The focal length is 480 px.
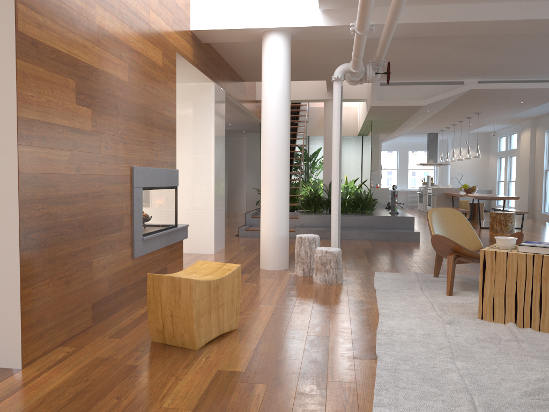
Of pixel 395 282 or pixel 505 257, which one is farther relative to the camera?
pixel 395 282

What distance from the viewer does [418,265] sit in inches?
223

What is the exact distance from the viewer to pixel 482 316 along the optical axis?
341 centimetres

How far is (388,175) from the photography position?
17859mm

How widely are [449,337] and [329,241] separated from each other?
16.0ft

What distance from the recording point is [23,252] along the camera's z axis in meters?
2.48

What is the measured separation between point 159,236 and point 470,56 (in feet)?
16.0

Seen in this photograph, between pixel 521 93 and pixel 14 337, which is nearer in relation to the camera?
pixel 14 337

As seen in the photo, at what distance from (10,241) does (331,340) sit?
6.26ft

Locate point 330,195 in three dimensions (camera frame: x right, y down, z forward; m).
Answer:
(1.08, -0.20, 9.12)

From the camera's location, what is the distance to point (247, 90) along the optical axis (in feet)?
28.0

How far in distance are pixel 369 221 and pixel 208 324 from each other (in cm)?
617

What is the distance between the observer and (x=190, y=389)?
2263mm

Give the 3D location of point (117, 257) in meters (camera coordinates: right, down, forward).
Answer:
(-1.17, 0.39, 3.54)

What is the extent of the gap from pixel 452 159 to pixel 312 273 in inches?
356

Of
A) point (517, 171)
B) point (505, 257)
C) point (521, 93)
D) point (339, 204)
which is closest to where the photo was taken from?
point (505, 257)

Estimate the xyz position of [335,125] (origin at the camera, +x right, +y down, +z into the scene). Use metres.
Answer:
(0.68, -0.89, 5.28)

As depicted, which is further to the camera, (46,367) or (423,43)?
(423,43)

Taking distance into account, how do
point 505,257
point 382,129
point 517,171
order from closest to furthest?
point 505,257
point 382,129
point 517,171

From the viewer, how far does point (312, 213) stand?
355 inches

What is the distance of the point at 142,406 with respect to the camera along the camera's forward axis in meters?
2.09

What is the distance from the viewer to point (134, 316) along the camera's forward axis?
3.45 metres

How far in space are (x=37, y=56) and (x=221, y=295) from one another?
5.64 ft
